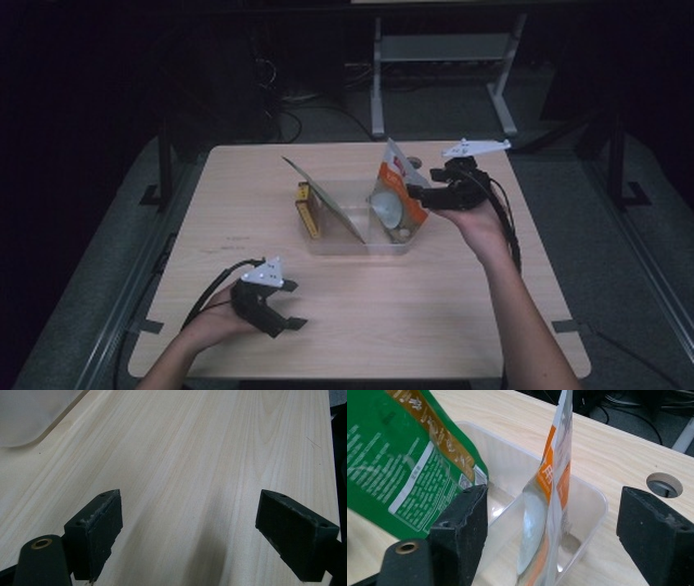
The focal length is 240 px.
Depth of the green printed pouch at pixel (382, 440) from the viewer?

19.4 centimetres.

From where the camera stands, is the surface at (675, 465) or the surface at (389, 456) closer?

The surface at (389, 456).

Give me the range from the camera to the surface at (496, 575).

27.4 centimetres.

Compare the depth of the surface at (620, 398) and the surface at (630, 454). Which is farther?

The surface at (620, 398).

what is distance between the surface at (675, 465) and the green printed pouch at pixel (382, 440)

38.9 centimetres.

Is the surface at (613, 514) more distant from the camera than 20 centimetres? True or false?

True.

